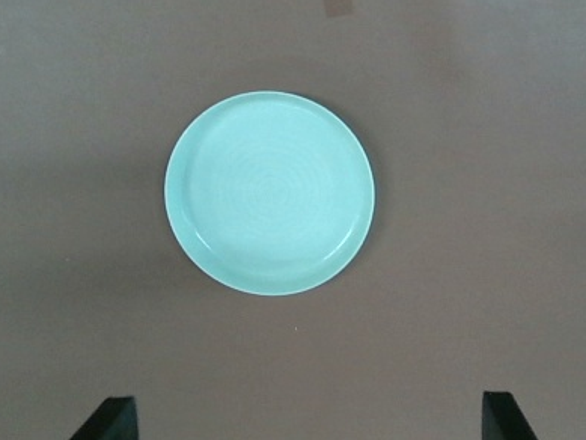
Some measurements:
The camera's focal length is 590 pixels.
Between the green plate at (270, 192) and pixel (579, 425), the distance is 38.5 centimetres.
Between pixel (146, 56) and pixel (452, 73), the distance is 26.5 centimetres.
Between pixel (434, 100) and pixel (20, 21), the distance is 36.3 centimetres.
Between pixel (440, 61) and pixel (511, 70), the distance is 6.3 centimetres.
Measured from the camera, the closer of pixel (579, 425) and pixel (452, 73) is pixel (452, 73).
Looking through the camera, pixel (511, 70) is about 48.5 centimetres away.
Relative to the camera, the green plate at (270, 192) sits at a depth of 53.2 centimetres.
